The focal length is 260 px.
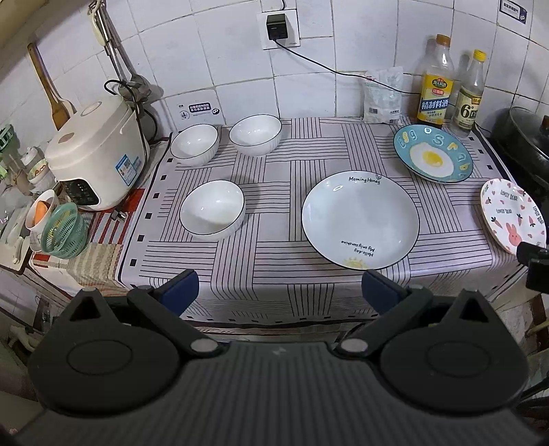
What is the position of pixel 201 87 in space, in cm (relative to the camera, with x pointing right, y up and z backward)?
(-19.6, 32.0, -57.8)

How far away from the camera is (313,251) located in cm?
41.0

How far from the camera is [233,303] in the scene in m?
0.44

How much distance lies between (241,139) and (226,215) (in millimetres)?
199

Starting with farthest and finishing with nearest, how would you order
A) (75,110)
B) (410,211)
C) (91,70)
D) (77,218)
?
(75,110)
(91,70)
(77,218)
(410,211)

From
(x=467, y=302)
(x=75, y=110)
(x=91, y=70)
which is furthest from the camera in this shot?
(x=75, y=110)

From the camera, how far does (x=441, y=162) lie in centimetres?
48.3

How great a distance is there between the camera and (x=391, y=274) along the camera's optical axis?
14.39 inches

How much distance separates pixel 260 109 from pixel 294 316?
1.684 ft

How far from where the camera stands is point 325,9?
1.342 feet

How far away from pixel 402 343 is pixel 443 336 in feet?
0.04

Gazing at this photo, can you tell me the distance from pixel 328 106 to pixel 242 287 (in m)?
0.50

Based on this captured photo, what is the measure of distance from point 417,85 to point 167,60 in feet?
2.10

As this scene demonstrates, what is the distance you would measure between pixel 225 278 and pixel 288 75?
1.571 ft

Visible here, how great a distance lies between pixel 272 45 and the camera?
1.589 ft

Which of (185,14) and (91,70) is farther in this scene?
(91,70)

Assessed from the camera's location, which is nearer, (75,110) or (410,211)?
(410,211)

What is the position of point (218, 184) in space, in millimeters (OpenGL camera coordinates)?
(-110, 50, -460)

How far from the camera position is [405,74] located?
51.8cm

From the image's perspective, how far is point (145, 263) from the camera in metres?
0.44

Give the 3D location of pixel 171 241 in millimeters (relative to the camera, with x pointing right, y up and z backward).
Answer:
(-206, -57, -463)

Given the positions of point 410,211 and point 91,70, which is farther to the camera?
point 91,70

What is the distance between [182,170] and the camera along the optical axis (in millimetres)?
584
